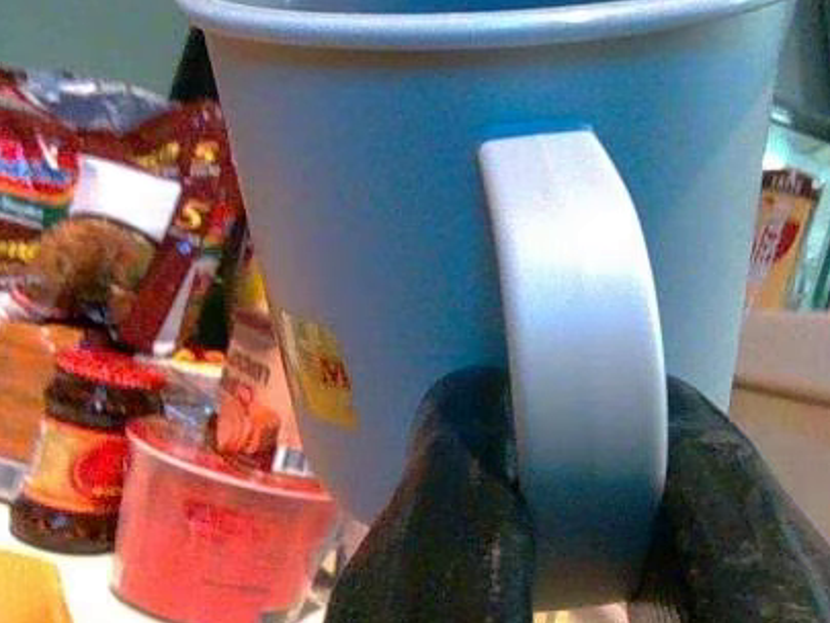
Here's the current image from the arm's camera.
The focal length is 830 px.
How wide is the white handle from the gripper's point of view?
1.3 cm
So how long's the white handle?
4.6 cm
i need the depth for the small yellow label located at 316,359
11.9 cm
